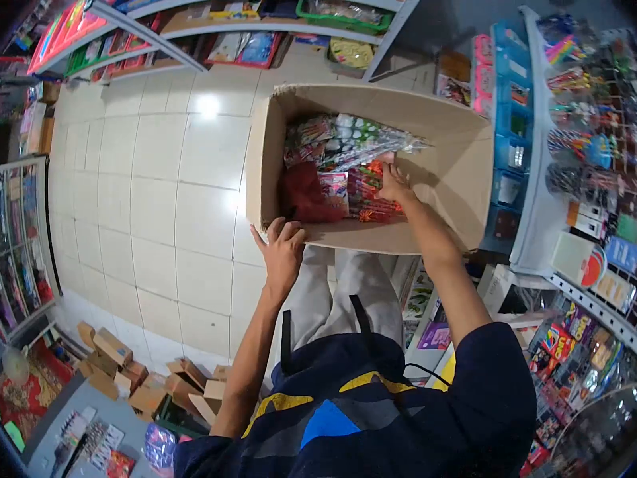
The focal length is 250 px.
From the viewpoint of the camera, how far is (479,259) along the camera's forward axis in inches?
31.90

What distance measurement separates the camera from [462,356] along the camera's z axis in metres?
0.217

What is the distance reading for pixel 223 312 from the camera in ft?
4.660

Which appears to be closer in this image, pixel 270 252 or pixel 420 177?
pixel 270 252

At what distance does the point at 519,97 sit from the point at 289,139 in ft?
2.577

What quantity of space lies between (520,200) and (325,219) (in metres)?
0.655

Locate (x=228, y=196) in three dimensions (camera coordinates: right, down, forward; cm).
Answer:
(-48.0, -22.5, 122.8)

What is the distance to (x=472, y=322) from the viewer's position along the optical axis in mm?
238

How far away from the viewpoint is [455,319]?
10.34 inches

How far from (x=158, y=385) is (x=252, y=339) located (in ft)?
6.189

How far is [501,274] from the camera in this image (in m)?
0.559

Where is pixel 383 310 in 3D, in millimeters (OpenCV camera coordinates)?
(172, 188, 613)

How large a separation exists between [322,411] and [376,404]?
7.4 cm

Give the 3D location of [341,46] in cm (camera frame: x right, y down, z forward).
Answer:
(9.7, -88.2, 86.2)

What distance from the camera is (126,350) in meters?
1.472

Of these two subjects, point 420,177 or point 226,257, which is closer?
point 420,177

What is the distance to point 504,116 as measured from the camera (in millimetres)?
518

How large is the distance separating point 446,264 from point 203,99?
1.344 metres

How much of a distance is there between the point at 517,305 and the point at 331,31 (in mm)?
997

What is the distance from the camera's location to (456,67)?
2.815 ft

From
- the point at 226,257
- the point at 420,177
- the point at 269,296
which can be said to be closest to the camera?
the point at 269,296

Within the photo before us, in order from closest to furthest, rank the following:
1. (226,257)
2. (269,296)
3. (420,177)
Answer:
(269,296) → (420,177) → (226,257)
